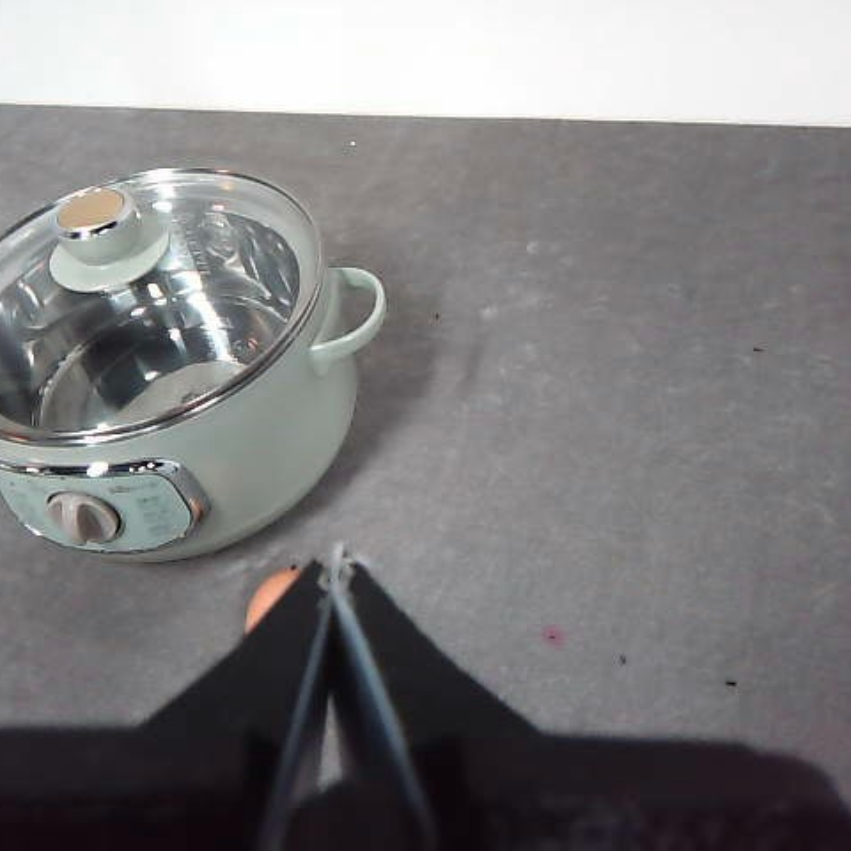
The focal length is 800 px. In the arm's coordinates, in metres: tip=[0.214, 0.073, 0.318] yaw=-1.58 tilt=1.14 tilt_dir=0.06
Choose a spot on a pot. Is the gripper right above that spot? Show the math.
Pot: at (160, 428)
Spot straight below the gripper: below the image
Error right in the image ≈ -0.114 m
Error up in the image ≈ 0.199 m
Image right, in the arm's axes = (cos(yaw), sin(yaw)) = (cos(-1.58), sin(-1.58)) = (-0.009, -1.000)
Image up, in the arm's axes = (-sin(yaw), cos(yaw)) = (1.000, -0.009)
Move = error right * image right + error up * image up = -0.114 * (-0.009, -1.000) + 0.199 * (1.000, -0.009) = (0.200, 0.112) m
Target = tip + move = (0.214, 0.073) + (0.200, 0.112) = (0.414, 0.185) m
Length of the move = sqrt(0.200^2 + 0.112^2) = 0.229 m
Lined up (within 0.02 m)? 0.229 >= 0.02, so no
